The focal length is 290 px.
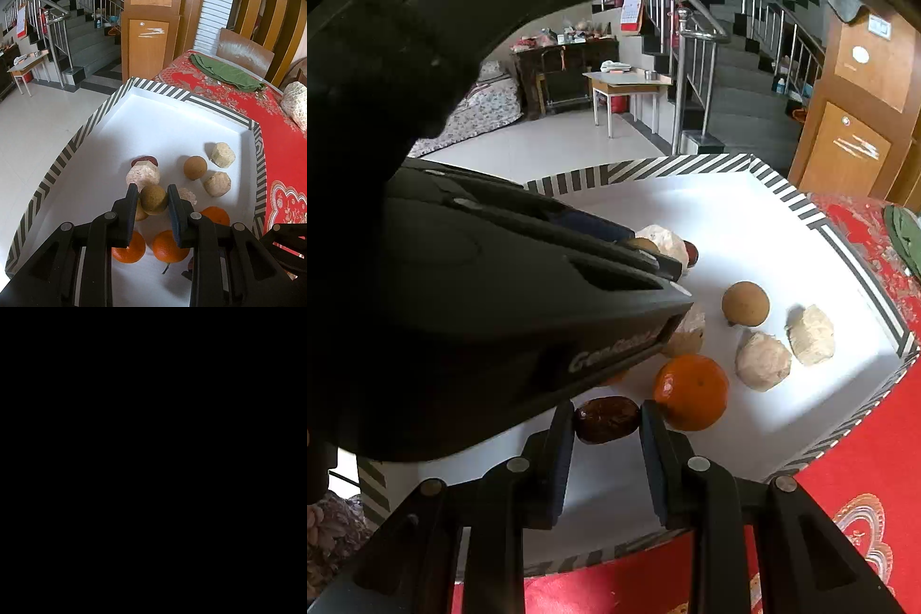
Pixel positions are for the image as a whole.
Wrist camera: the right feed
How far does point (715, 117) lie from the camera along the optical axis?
167.1cm

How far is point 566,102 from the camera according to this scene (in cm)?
243.7

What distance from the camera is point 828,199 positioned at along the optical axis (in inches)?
10.43

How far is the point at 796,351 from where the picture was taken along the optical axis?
147 millimetres

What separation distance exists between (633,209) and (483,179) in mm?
148

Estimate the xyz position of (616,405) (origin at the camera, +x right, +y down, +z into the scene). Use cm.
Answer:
(0.1, 4.0, 11.3)

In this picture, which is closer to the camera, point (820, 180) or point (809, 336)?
point (809, 336)

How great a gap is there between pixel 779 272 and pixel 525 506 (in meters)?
0.207

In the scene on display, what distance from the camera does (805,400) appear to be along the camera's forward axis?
0.438ft

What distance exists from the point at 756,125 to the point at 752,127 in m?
0.068

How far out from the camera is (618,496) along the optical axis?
111 mm

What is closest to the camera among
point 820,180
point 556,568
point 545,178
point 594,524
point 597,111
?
point 556,568

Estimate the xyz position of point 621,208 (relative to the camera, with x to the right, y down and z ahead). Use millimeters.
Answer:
(7, -80, 225)

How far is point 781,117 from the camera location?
1827 millimetres

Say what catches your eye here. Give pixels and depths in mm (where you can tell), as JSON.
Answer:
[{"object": "round brown fruit", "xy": [745, 303], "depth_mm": 149}, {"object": "dark red date", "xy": [607, 420], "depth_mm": 109}, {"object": "orange", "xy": [691, 392], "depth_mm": 113}, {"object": "red patterned cloth", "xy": [907, 449]}]

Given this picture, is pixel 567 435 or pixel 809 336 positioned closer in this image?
pixel 567 435

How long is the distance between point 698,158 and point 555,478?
0.250 meters

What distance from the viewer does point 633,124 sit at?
2261mm
